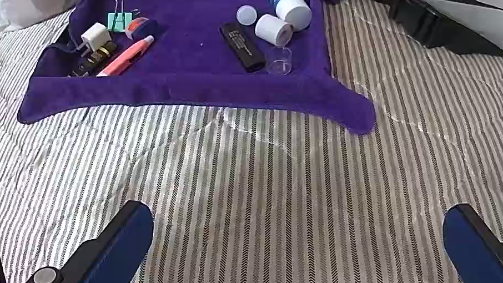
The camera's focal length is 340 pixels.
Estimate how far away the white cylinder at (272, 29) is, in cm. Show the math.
Physical size ~ 4.0 cm
Edges: (257, 21), (289, 38)
Size in the image = sqrt((289 - 257)**2 + (38 - 21)**2) = 36 px
Depth = focal length * physical size / size in the image = 340 * 4.0 / 36 = 37.8 cm
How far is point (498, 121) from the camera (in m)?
0.311
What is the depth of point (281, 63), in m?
0.354
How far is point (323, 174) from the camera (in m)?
0.277
